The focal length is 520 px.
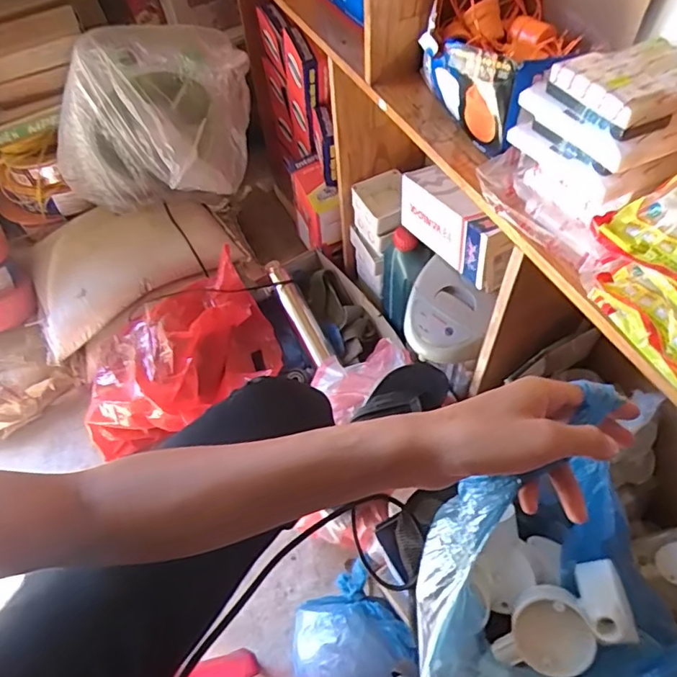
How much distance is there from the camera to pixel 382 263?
3.638 feet

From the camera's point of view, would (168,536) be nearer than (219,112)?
Yes

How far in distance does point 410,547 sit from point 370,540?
1.002 ft

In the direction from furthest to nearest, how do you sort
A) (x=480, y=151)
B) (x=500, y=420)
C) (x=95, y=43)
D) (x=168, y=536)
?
(x=95, y=43) → (x=480, y=151) → (x=168, y=536) → (x=500, y=420)

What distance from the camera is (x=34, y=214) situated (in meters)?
1.401

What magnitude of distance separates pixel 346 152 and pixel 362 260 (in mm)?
250

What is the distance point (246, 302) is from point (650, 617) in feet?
3.036

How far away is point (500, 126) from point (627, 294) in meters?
0.275

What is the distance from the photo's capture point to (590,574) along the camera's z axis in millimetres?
467

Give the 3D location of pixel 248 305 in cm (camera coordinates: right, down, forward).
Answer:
(-20.3, -7.6, 118.9)

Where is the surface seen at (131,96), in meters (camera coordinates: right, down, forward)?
(-0.449, -0.526, 1.138)

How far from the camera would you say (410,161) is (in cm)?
104.9

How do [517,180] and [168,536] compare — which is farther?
[517,180]

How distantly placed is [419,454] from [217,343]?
89.1 centimetres

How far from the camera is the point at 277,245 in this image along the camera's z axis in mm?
1612

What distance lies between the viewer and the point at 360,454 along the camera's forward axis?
0.330 m

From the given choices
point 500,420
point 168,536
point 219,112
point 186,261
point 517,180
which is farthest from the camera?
point 186,261

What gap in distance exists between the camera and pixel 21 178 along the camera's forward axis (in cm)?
134.6

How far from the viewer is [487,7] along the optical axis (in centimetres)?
64.8

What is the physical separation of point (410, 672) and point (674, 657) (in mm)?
317

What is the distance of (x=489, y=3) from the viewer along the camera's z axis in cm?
64.7

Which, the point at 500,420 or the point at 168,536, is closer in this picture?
the point at 500,420

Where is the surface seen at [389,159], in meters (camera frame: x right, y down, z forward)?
(0.102, -0.360, 1.054)
